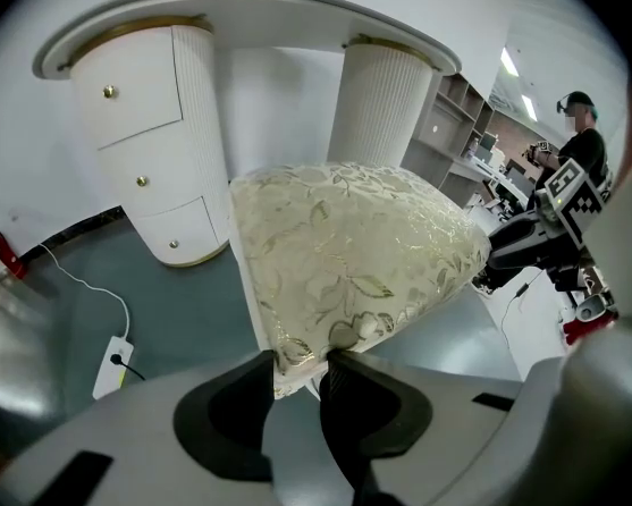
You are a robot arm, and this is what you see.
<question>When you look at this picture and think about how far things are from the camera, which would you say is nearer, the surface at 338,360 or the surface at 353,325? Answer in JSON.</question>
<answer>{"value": "surface at 338,360"}</answer>
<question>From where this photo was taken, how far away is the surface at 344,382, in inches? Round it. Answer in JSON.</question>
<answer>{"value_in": 3}</answer>
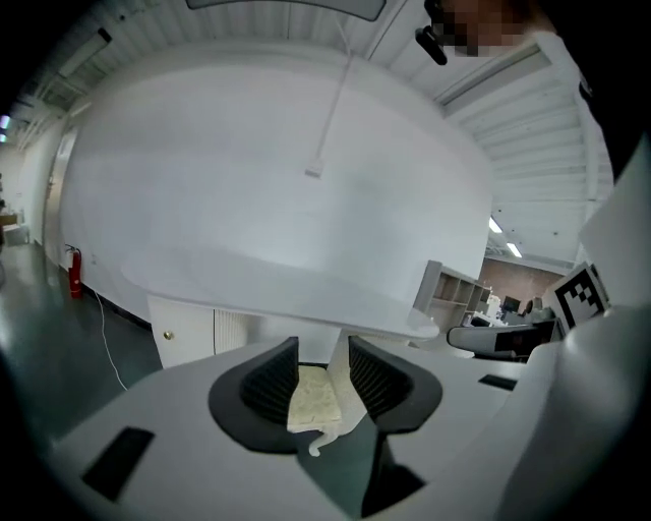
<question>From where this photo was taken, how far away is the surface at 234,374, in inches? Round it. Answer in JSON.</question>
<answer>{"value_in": 2}</answer>
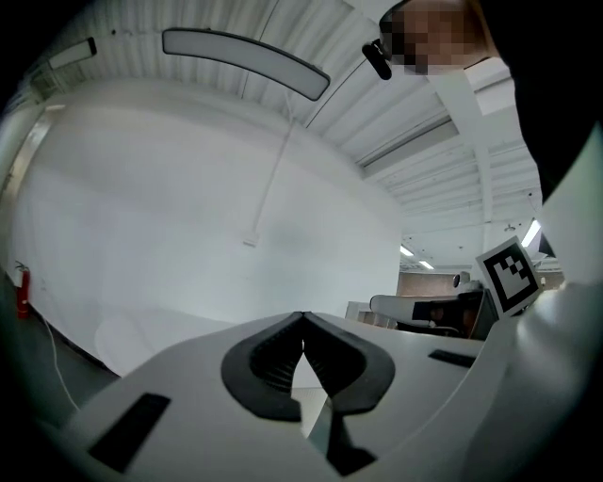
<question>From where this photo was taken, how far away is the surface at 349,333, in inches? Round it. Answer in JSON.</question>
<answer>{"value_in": 3}</answer>
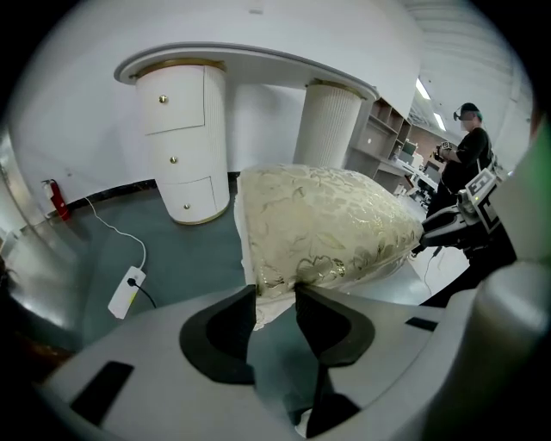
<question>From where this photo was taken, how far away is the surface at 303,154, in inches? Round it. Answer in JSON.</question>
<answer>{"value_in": 25}</answer>
